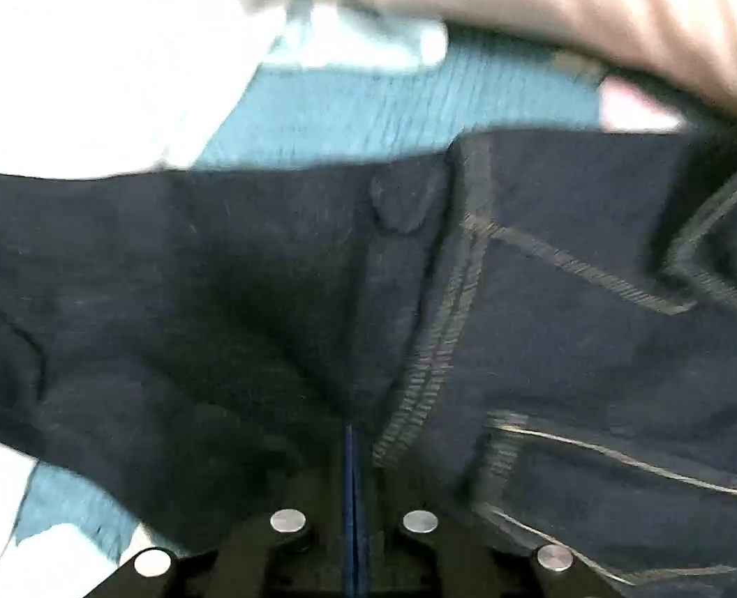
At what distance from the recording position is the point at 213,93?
0.777 feet

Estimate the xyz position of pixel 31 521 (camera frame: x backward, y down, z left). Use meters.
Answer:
(-0.154, 0.116, 0.179)

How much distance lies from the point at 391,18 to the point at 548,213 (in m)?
0.184

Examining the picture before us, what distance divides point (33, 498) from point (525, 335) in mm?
257

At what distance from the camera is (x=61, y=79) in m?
0.221

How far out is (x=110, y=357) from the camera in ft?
0.548

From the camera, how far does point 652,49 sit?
18.7 cm

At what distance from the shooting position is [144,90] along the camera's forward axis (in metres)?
0.224

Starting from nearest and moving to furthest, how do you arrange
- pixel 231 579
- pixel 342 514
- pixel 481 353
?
1. pixel 231 579
2. pixel 342 514
3. pixel 481 353

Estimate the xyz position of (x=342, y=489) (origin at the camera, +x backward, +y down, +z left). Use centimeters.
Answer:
(-9.2, 4.4, 0.6)

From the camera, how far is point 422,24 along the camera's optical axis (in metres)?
0.248

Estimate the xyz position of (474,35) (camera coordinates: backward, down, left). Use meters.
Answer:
(-0.250, -0.181, -0.074)

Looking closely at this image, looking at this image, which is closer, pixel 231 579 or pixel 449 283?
pixel 231 579

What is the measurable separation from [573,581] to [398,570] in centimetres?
3.3

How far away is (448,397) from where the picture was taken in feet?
0.540

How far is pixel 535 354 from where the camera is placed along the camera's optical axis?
167 millimetres

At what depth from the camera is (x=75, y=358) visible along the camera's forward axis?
0.167 metres

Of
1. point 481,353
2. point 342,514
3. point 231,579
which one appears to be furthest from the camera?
point 481,353

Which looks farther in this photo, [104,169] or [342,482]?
[104,169]

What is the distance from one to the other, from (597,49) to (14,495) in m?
0.425

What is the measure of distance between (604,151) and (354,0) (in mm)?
188

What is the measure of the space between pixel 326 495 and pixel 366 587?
0.028 meters

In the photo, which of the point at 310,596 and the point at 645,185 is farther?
the point at 645,185
